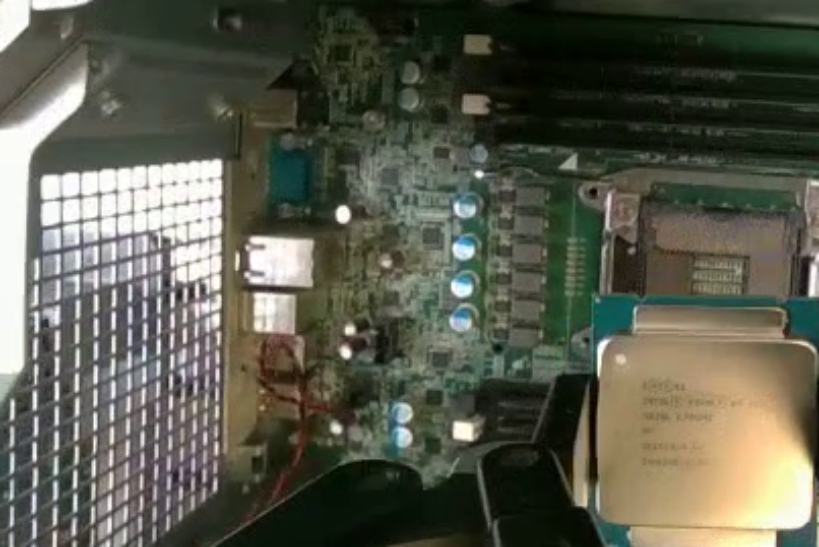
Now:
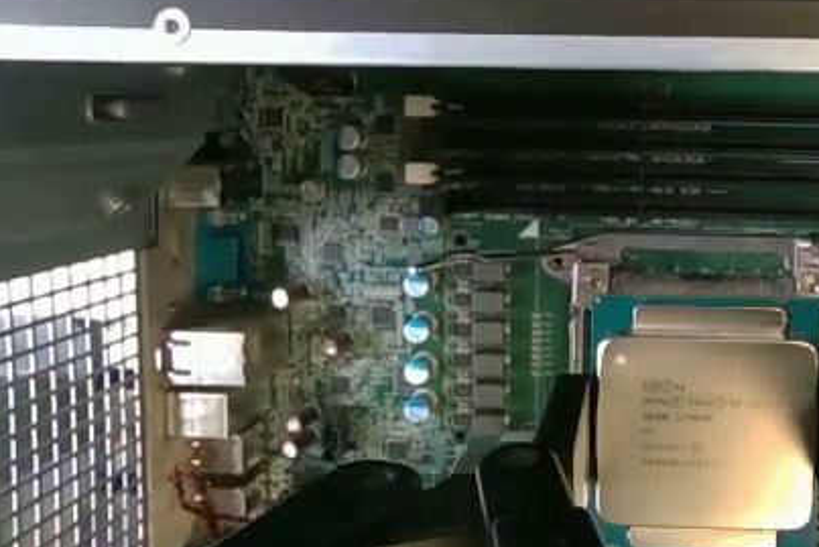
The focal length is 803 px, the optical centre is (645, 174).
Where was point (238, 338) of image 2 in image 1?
[308, 244]
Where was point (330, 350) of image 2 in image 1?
[385, 263]
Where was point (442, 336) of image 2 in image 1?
[485, 256]
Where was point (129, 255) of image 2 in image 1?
[218, 163]
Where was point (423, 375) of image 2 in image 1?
[468, 289]
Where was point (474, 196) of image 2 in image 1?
[520, 130]
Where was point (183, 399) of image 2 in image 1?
[257, 298]
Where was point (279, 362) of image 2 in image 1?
[336, 276]
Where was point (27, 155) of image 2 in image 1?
[170, 50]
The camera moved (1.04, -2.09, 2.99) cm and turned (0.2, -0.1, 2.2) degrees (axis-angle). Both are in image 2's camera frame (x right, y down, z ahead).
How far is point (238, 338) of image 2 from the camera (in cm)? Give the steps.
Same point in image 1: (308, 244)
Lens distortion: small
With the camera's turn undone = (308, 244) rotated by (-0.2, 0.1, -2.2) degrees = (313, 260)
Shift in y = 260 - 338 = -78 px
Pixels from centre = 260 - 174 = 86 px
Depth = (focal length * move down - pixels from centre * move ahead) / shift = (803 * (-2.09) - 86 * 2.99) / (-78) = (-1678.27 - 257.14) / (-78) = -1935.41 / (-78) = 24.8 cm
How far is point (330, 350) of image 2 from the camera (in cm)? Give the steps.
Same point in image 1: (385, 263)
Lens distortion: small
With the camera's turn undone = (385, 263) rotated by (-0.2, 0.1, -2.2) degrees = (390, 276)
Shift in y = 276 - 350 = -74 px
Pixels from centre = 276 - 174 = 102 px
Depth = (focal length * move down - pixels from centre * move ahead) / shift = (803 * (-2.09) - 102 * 2.99) / (-74) = (-1678.27 - 304.98) / (-74) = -1983.25 / (-74) = 26.8 cm
